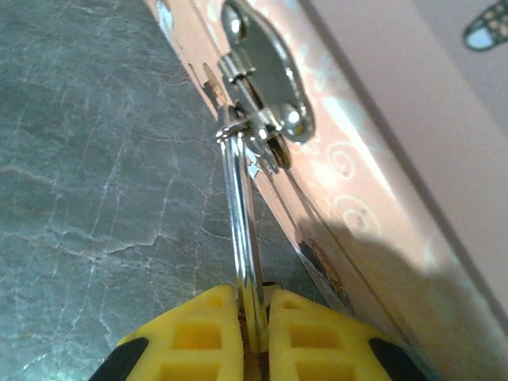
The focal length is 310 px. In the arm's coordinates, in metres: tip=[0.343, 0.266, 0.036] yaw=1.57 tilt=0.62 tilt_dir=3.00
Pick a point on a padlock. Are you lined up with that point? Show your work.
Padlock: at (242, 230)
Spot straight below the gripper: (258, 304)
Offset right in the image ≈ -0.006 m
Offset up in the image ≈ 0.022 m
Image right, in the arm's axes = (cos(yaw), sin(yaw)) = (cos(1.57), sin(1.57)) = (0.001, 1.000)
Image up, in the arm's axes = (-sin(yaw), cos(yaw)) = (-1.000, 0.001)
Move = offset right × image right + offset up × image up = -0.006 × (0.001, 1.000) + 0.022 × (-1.000, 0.001) = (-0.022, -0.006) m
New position = tip + move = (0.343, 0.266) + (-0.022, -0.006) = (0.321, 0.260) m
Length of the move = √((-0.022)² + (-0.006)²) = 0.023 m
Lined up (within 0.02 m)? 0.023 ≥ 0.02, so no
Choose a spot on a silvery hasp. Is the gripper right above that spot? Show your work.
Silvery hasp: at (266, 87)
Spot straight below the gripper: (258, 304)
Offset right in the image ≈ -0.003 m
Offset up in the image ≈ 0.047 m
Image right, in the arm's axes = (cos(yaw), sin(yaw)) = (cos(1.57), sin(1.57)) = (0.001, 1.000)
Image up, in the arm's axes = (-sin(yaw), cos(yaw)) = (-1.000, 0.001)
Move = offset right × image right + offset up × image up = -0.003 × (0.001, 1.000) + 0.047 × (-1.000, 0.001) = (-0.047, -0.003) m
New position = tip + move = (0.343, 0.266) + (-0.047, -0.003) = (0.296, 0.263) m
Length of the move = √((-0.047)² + (-0.003)²) = 0.047 m
Lined up (within 0.02 m)? 0.047 ≥ 0.02, so no
